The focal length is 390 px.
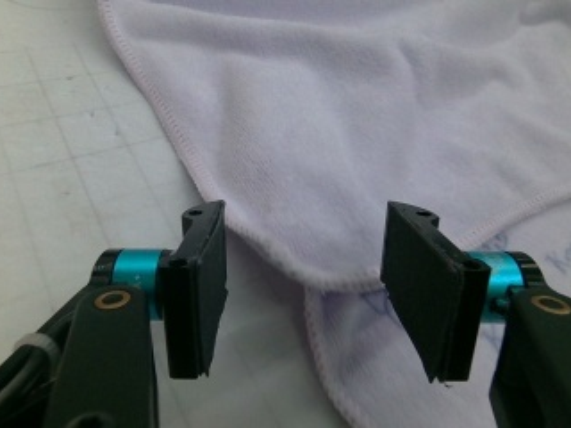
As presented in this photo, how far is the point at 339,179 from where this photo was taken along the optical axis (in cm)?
15.0

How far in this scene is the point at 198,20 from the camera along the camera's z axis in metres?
0.183

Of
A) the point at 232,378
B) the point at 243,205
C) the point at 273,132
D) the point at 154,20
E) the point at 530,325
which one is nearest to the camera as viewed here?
the point at 530,325

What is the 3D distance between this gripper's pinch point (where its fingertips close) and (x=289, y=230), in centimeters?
0.9

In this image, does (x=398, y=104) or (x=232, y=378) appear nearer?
(x=232, y=378)

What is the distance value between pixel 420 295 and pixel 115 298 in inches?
2.39

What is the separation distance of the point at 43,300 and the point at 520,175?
8.24 inches

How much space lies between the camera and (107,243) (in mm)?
120

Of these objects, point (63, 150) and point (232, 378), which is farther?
point (63, 150)

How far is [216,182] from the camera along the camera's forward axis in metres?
0.134

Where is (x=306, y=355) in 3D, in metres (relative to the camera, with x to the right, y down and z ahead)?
(0.006, 0.042, 0.115)

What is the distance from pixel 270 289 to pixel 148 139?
0.079 metres

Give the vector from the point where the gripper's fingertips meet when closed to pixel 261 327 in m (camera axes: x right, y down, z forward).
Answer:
(-0.012, 0.027, 0.003)

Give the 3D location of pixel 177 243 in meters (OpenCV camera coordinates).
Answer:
(-0.036, 0.010, 0.127)

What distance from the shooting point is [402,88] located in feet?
0.676

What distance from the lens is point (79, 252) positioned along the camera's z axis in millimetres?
116

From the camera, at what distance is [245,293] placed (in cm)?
12.2

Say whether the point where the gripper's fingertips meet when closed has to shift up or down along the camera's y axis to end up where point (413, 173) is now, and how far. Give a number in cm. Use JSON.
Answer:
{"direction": "up", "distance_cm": 2.5}

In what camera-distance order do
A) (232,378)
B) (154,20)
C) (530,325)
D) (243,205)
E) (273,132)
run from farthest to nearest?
(154,20) → (273,132) → (243,205) → (232,378) → (530,325)

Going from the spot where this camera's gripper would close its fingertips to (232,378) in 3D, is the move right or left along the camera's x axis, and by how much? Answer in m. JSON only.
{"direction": "left", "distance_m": 0.019}

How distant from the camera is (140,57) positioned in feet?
0.566

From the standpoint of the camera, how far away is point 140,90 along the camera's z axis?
6.63 inches

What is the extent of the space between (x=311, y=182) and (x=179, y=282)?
3.25 inches

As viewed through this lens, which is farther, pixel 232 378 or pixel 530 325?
pixel 232 378

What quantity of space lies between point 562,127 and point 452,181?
4.45 inches

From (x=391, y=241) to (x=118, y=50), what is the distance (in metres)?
0.151

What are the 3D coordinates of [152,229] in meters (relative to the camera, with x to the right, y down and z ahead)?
(-0.044, 0.005, 0.127)
